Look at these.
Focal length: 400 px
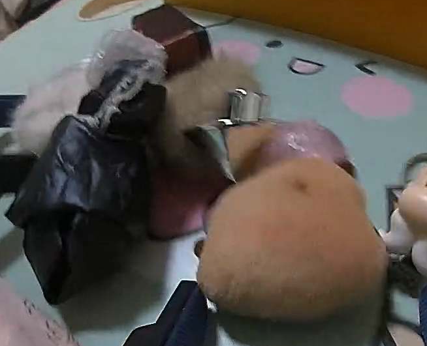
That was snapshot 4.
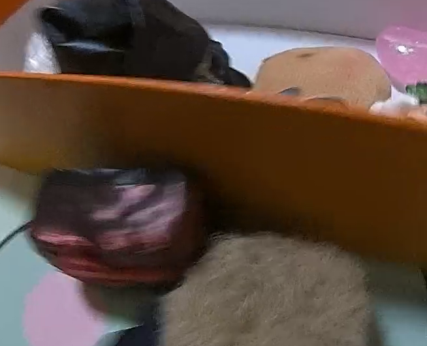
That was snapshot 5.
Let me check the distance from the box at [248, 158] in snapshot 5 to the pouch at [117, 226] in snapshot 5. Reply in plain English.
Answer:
From the box at [248, 158] in snapshot 5 to the pouch at [117, 226] in snapshot 5 it is 38 mm.
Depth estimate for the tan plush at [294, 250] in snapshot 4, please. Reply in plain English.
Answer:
The image puts the tan plush at [294, 250] in snapshot 4 at a depth of 99 mm.
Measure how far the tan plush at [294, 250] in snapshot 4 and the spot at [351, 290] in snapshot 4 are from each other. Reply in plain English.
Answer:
Straight-line distance, the tan plush at [294, 250] in snapshot 4 to the spot at [351, 290] in snapshot 4: 20 mm.
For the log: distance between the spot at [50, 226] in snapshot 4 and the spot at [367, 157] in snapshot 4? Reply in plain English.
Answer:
The spot at [50, 226] in snapshot 4 and the spot at [367, 157] in snapshot 4 sit about 126 mm from each other.
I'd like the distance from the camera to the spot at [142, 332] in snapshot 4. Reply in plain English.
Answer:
Looking through the camera, the spot at [142, 332] in snapshot 4 is about 91 mm away.
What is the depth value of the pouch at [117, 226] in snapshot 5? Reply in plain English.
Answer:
Looking through the camera, the pouch at [117, 226] in snapshot 5 is about 103 mm away.
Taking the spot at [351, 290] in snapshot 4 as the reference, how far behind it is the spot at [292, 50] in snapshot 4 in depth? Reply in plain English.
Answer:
Seen from the camera, the spot at [292, 50] in snapshot 4 lies further off than the spot at [351, 290] in snapshot 4 by about 129 mm.
